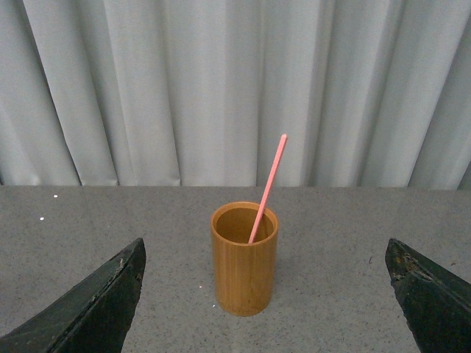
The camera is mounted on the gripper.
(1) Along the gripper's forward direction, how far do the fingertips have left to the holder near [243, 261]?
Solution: 16.6 centimeters.
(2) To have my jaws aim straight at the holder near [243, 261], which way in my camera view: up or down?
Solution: Down.
